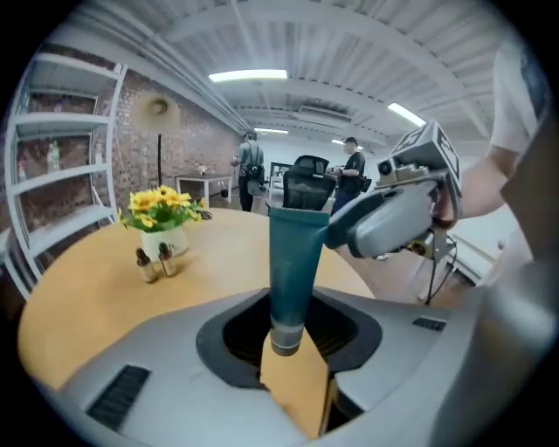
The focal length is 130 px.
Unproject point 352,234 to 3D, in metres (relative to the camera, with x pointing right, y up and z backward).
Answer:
(0.050, -0.011, -0.087)

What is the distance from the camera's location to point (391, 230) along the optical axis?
80 millimetres

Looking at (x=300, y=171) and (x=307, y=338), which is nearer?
(x=307, y=338)

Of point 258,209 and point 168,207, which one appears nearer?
point 168,207

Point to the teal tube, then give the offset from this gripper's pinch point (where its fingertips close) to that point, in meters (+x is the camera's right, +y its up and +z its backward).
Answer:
(293, 263), offset (-0.002, 0.028, 0.035)

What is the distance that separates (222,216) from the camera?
0.605 metres

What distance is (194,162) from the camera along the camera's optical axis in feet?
8.658

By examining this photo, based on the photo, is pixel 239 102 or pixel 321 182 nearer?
pixel 321 182

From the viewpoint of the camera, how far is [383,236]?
0.264ft

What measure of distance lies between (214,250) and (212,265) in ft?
0.231

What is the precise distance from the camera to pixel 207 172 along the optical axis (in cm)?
324.0

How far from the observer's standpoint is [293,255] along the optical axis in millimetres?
75

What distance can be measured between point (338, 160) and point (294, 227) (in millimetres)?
5710

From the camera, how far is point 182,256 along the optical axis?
0.309 metres

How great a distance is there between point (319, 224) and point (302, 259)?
22 millimetres

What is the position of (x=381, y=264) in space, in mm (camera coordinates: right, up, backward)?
(1604, -726, -1783)

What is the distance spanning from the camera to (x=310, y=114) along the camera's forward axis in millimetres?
2933

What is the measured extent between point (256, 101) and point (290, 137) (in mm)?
1869
